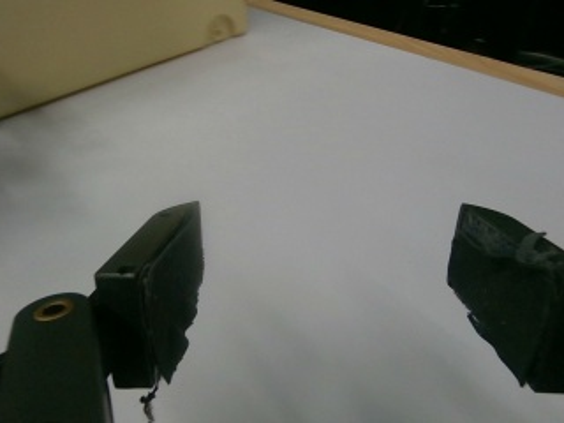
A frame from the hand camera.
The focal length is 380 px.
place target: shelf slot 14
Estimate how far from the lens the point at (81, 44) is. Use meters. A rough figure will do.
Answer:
0.37 meters
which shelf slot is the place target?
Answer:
shelf slot 14
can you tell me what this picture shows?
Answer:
two dark, worn gripper fingers are held open over a plain white surface with a wooden edge, and a pale yellow box-like object sits at the back left.
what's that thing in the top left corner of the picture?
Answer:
it's part of a pale yellow, box-like object with a small rounded mark near its bottom corner.
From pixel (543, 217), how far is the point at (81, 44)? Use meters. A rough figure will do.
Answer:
0.42 meters
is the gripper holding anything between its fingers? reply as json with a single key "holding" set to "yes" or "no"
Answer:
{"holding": "no"}
